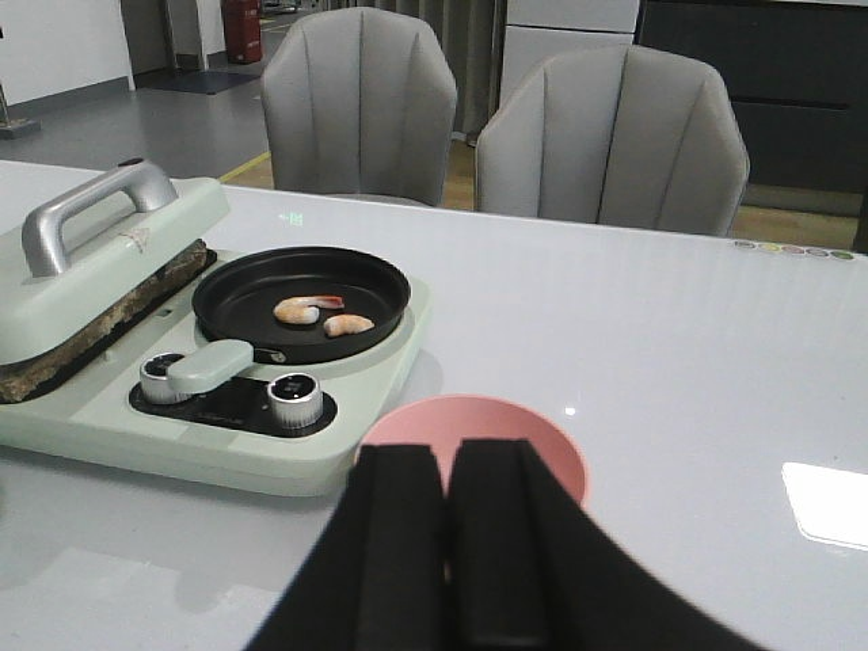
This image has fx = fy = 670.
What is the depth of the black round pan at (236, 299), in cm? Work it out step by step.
Actual span ≈ 15.8 cm
Opposite edges: (193, 305), (406, 305)
Apparent span = 406 - 193 = 213 px
Depth = focal length × actual span / apparent span = 670 × 15.8 / 213 = 49.7 cm
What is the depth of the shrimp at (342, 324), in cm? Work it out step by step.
Actual span ≈ 3.4 cm
Opposite edges: (325, 328), (369, 320)
Apparent span = √((369 - 325)² + (328 - 320)²) = 45 px
Depth = focal length × actual span / apparent span = 670 × 3.4 / 45 = 50.6 cm
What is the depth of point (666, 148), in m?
1.232
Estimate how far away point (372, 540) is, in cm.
8.5
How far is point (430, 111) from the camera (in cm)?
167.3
